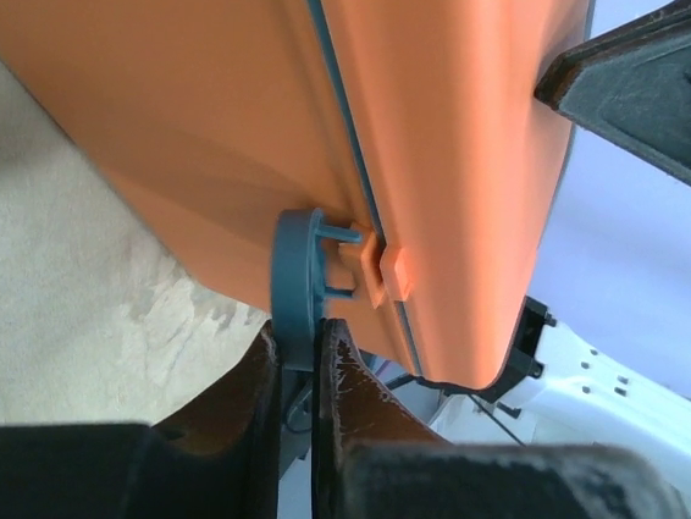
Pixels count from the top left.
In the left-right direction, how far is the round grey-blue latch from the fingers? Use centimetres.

0.1 centimeters left

